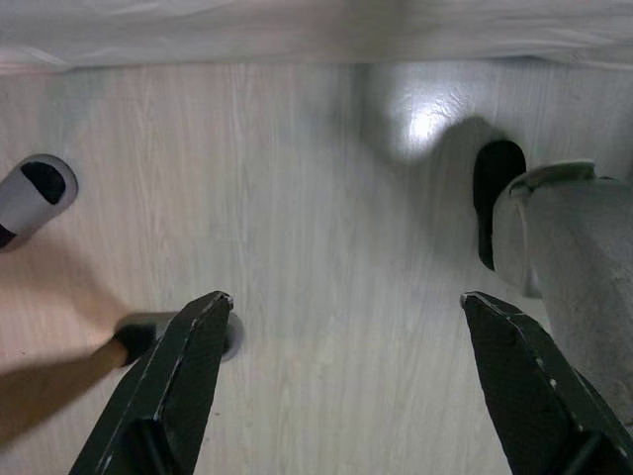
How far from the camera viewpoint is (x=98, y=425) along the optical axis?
67mm

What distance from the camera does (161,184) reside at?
2.132 ft

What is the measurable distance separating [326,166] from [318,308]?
24.8 centimetres

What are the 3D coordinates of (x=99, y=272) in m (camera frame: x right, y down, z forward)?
(-0.406, 0.070, 0.733)

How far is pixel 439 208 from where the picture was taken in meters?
0.60

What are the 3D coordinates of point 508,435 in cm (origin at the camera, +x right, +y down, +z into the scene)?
(4.2, 4.5, 8.8)

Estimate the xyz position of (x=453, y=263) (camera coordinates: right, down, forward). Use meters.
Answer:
(0.208, 0.045, 0.626)

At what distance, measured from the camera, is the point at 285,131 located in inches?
23.68

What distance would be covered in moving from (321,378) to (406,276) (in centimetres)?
25.9

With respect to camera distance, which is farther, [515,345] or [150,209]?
[150,209]

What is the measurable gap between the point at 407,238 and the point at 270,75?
31.9 cm

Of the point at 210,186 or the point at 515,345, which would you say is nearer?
the point at 515,345

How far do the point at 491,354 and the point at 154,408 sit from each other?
0.251 ft

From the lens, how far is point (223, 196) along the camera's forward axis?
0.65m

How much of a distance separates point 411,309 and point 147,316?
0.48m

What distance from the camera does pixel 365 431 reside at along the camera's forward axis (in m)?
0.76

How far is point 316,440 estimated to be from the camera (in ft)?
2.62

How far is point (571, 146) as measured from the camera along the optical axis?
0.55 meters

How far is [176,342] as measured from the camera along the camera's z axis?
8.2 cm

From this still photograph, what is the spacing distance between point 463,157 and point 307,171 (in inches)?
9.09

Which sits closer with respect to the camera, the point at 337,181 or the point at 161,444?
the point at 161,444
